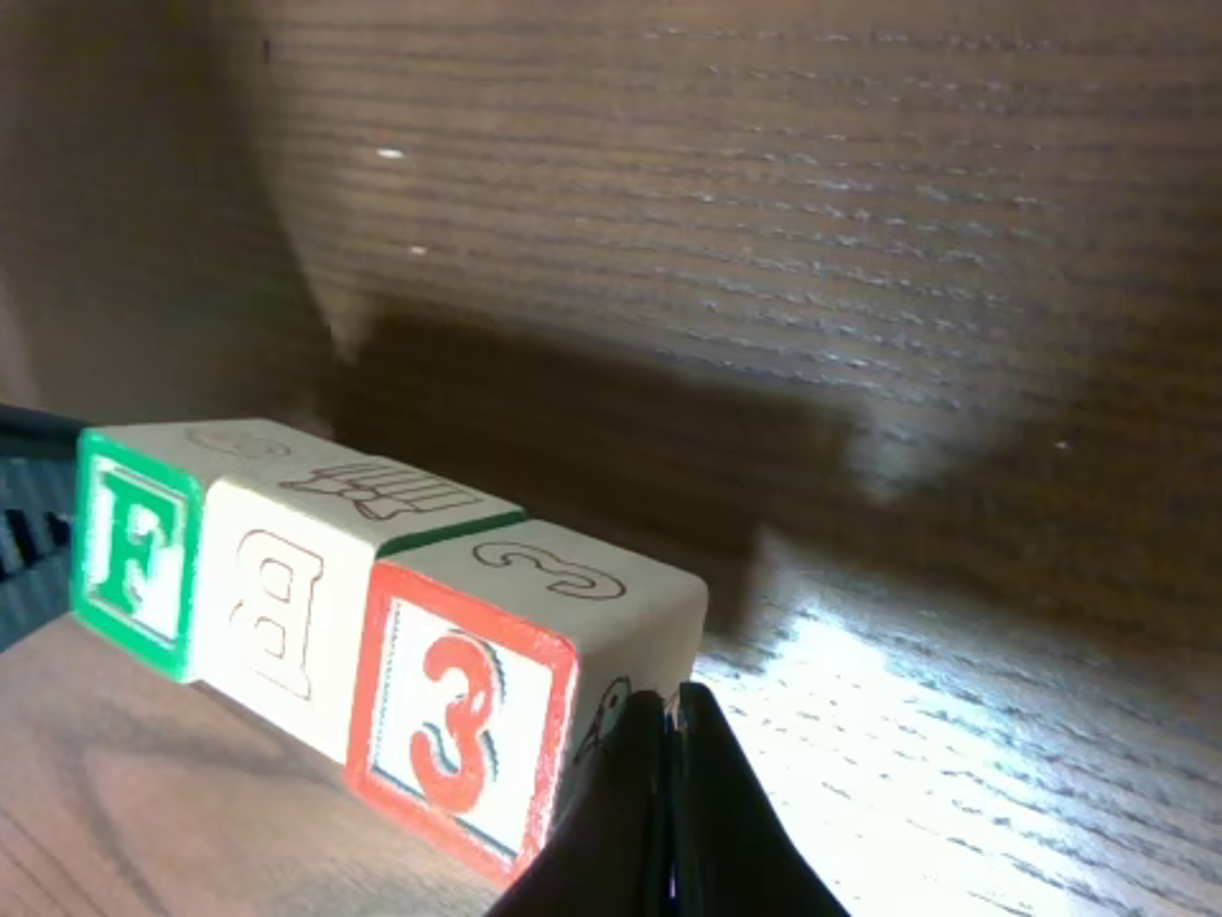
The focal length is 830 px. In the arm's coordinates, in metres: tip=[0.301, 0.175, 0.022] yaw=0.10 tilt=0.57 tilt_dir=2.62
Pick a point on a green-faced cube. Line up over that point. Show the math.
Green-faced cube: at (151, 467)
Where the gripper would land: (753, 665)
Error right in the picture ≈ -0.071 m
Error up in the picture ≈ 0.030 m
Picture right, in the arm's axes = (cos(yaw), sin(yaw)) = (cos(0.10), sin(0.10)) = (0.995, 0.100)
Picture up, in the arm's axes = (-sin(yaw), cos(yaw)) = (-0.100, 0.995)
Move = error right × picture right + error up × picture up = -0.071 × (0.995, 0.100) + 0.030 × (-0.100, 0.995) = (-0.074, 0.023) m
New position = tip + move = (0.301, 0.175) + (-0.074, 0.023) = (0.227, 0.198) m
Distance to move = √((-0.074)² + 0.023²) = 0.077 m
Lined up before moving (within 0.02 m)? 0.077 ≥ 0.02, so no
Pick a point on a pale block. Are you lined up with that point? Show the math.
Pale block: at (535, 622)
Where the gripper would land: (753, 665)
Error right in the picture ≈ -0.006 m
Error up in the picture ≈ 0.019 m
Picture right, in the arm's axes = (cos(yaw), sin(yaw)) = (cos(0.10), sin(0.10)) = (0.995, 0.100)
Picture up, in the arm's axes = (-sin(yaw), cos(yaw)) = (-0.100, 0.995)
Move = error right × picture right + error up × picture up = -0.006 × (0.995, 0.100) + 0.019 × (-0.100, 0.995) = (-0.008, 0.018) m
New position = tip + move = (0.301, 0.175) + (-0.008, 0.018) = (0.293, 0.193) m
Distance to move = √((-0.008)² + 0.018²) = 0.01970 m
Lined up (within 0.02 m)? 0.01970 < 0.02, so yes
